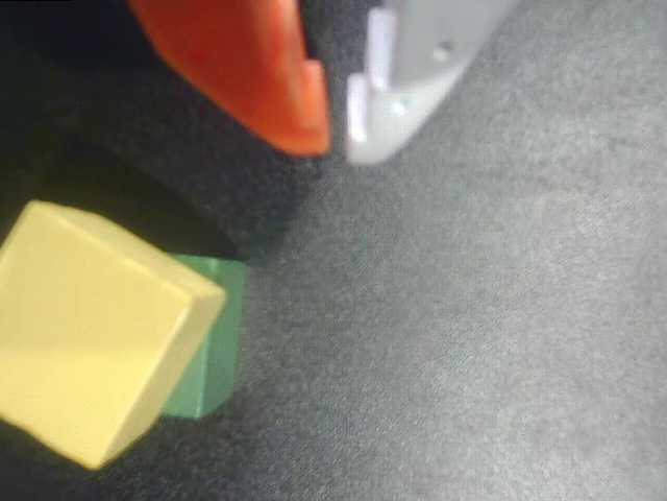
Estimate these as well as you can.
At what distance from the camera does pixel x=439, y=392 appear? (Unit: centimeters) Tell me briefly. The range from the camera to pixel x=439, y=392 is 12.3 centimeters.
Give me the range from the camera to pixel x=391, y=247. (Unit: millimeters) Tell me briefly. In this image, the depth of pixel x=391, y=247 is roughly 126 millimeters.
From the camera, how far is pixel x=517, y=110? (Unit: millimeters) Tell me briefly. The estimated depth of pixel x=517, y=110 from the camera is 129 millimeters.
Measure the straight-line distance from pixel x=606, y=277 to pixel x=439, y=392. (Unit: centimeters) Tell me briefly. Going straight from pixel x=606, y=277 to pixel x=439, y=392 covers 3.8 centimeters.
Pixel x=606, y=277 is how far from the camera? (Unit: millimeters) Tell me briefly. The z-distance from the camera to pixel x=606, y=277 is 125 millimeters.
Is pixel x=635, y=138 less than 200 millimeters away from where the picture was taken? yes
